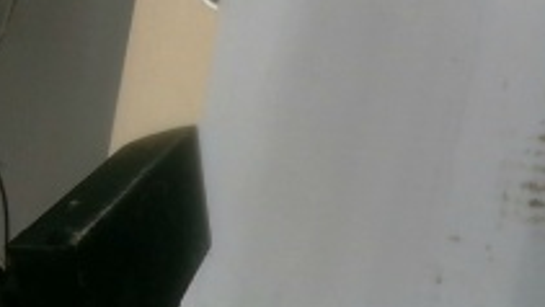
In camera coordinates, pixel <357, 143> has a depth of 41 cm.
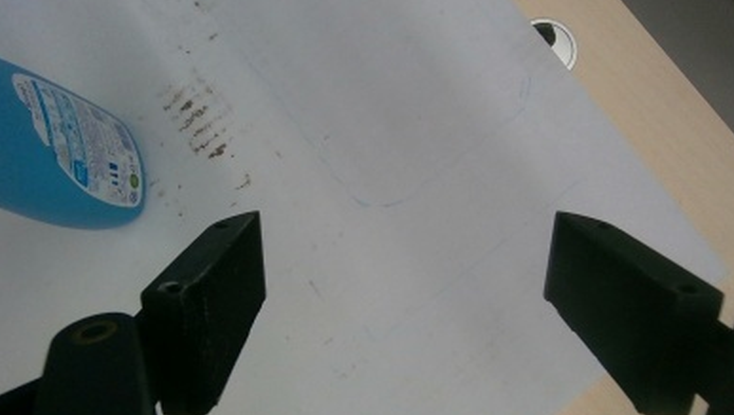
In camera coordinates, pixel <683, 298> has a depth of 7 cm.
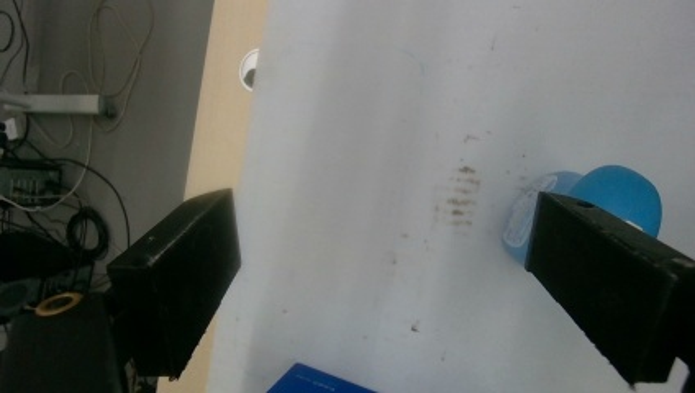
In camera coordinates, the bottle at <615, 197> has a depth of 20 cm.
